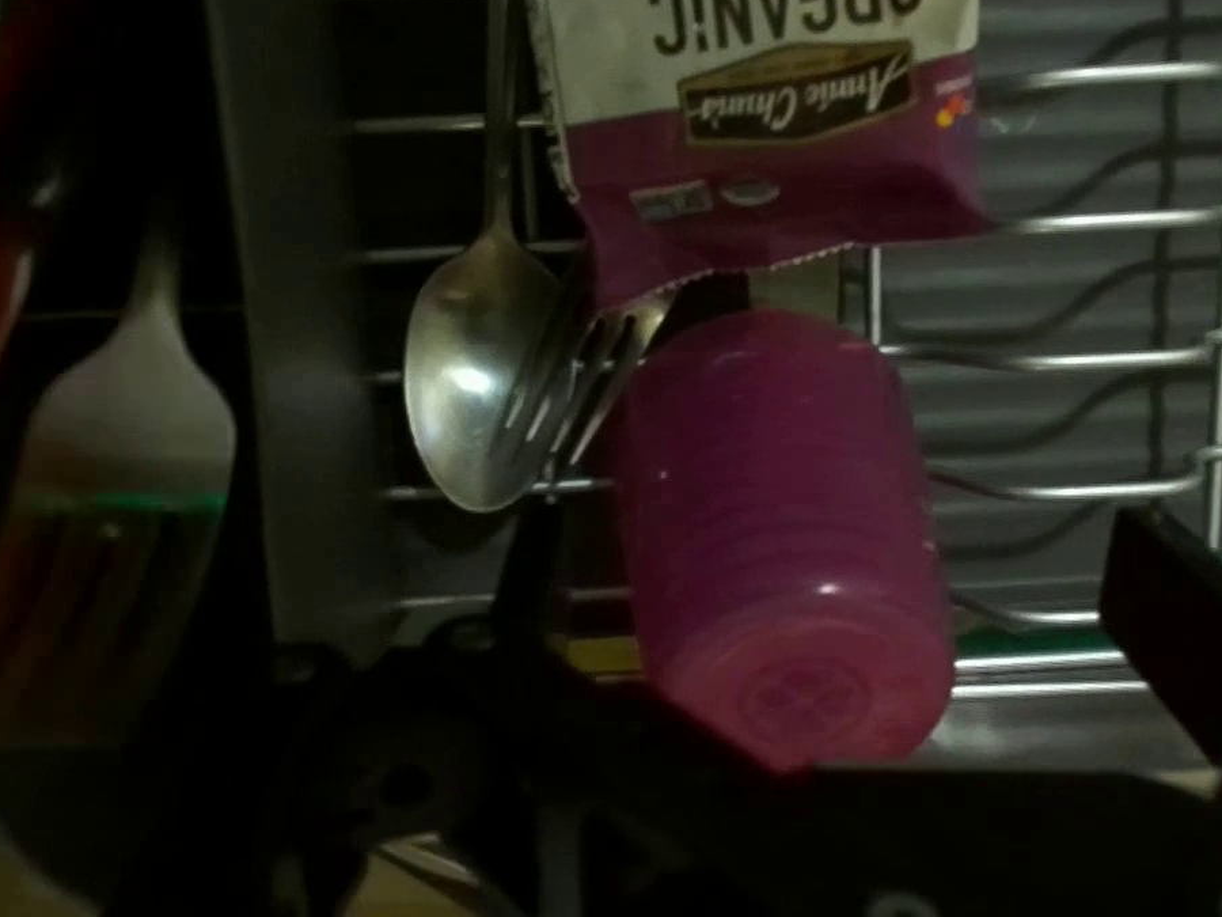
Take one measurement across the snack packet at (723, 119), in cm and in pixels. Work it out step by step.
Actual span ≈ 8.1 cm
Edges: (552, 124), (973, 114)
Span in pixels = √((973 − 552)² + (124 − 114)²) = 421 px
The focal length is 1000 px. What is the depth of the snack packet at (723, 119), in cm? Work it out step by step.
Depth = focal length × actual span / span in pixels = 1000 × 8.1 / 421 = 19.2 cm
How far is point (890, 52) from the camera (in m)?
0.189
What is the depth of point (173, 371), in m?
0.141
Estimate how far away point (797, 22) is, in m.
0.191
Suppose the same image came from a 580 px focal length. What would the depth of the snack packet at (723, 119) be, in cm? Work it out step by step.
Depth = focal length × actual span / span in pixels = 580 × 8.1 / 421 = 11.2 cm
